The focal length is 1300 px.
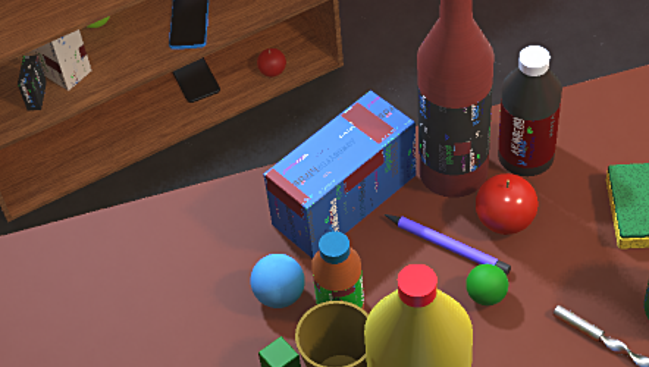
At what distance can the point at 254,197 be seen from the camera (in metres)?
1.462

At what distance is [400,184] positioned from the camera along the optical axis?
4.754 ft

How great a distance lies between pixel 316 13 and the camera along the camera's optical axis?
2722 mm

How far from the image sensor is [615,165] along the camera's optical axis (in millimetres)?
1423

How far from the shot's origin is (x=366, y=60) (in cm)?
274.9

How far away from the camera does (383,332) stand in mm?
1047

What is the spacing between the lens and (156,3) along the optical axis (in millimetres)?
2597

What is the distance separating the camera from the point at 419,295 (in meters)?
1.003

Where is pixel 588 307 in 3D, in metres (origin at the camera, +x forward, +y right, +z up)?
(1.348, 0.267, -0.126)

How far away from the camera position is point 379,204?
144.2 cm
